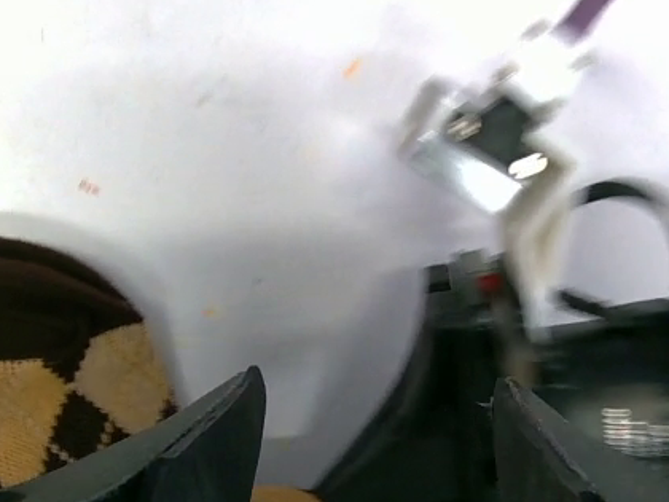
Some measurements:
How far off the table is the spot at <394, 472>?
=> About 2.2 inches
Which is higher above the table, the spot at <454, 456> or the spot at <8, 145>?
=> The spot at <454, 456>
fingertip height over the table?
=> About 3.7 inches
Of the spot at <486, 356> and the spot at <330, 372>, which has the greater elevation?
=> The spot at <486, 356>
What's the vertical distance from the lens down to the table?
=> About 8.7 inches
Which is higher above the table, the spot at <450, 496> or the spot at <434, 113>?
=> The spot at <434, 113>
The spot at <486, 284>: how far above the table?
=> About 3.0 inches
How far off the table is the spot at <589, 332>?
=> About 3.6 inches
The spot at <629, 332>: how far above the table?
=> About 3.9 inches
